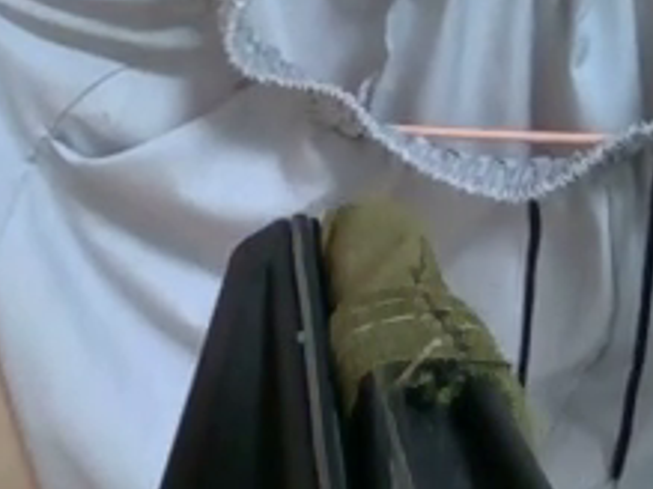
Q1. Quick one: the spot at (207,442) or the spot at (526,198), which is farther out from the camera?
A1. the spot at (526,198)

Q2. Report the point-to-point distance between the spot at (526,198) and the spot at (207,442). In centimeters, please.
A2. ~27.9 cm

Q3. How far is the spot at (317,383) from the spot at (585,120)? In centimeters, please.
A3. ~31.8 cm

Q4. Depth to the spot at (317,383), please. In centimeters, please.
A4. ~9.9 cm

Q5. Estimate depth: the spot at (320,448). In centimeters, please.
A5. ~9.1 cm

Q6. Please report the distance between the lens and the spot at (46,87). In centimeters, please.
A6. ~44.3 cm

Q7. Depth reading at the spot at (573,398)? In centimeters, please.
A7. ~42.2 cm

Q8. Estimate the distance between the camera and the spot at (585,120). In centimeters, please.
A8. ~39.4 cm

